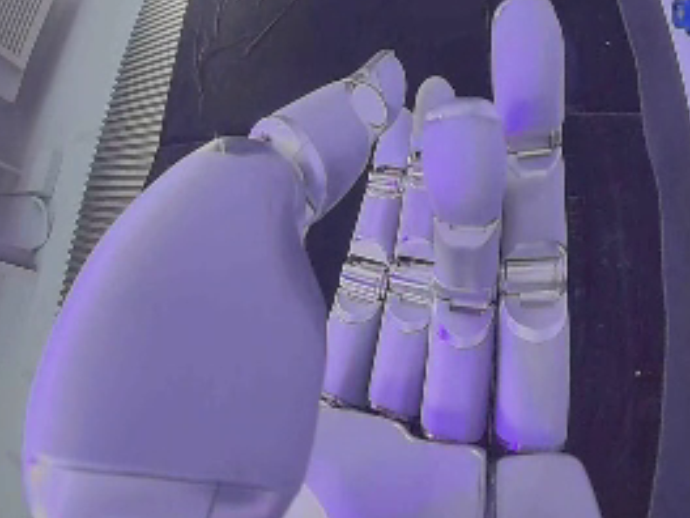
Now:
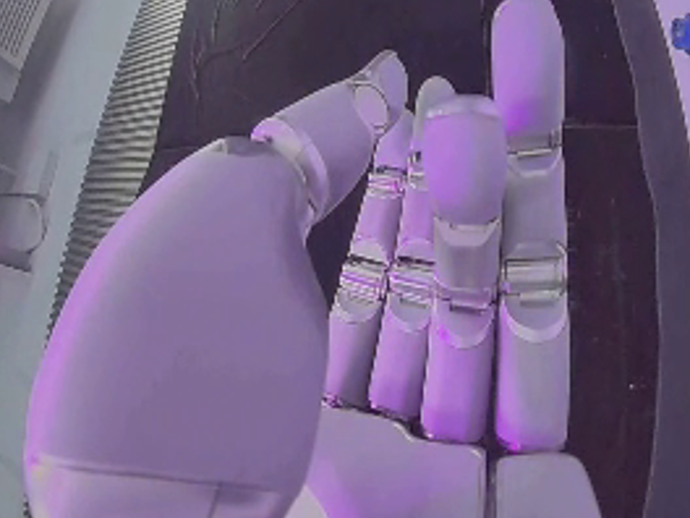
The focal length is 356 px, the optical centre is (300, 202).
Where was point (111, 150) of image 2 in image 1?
[114, 147]
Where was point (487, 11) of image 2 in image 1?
[489, 3]
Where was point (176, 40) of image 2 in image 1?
[179, 36]
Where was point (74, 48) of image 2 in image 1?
[77, 46]
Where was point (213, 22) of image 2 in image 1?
[215, 16]
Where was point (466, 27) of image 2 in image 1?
[469, 16]
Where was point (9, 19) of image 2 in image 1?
[11, 19]
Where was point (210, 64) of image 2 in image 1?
[213, 58]
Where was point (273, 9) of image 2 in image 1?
[275, 2]
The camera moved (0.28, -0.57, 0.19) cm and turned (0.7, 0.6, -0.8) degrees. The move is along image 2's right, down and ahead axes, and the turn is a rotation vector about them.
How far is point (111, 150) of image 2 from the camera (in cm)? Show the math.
Match in image 1: (114, 147)
Lens distortion: too large to triangulate
Estimated depth: about 120.0 cm
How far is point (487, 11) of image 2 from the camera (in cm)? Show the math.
Match in image 1: (489, 3)
Lens distortion: too large to triangulate
Estimated depth: about 72.3 cm
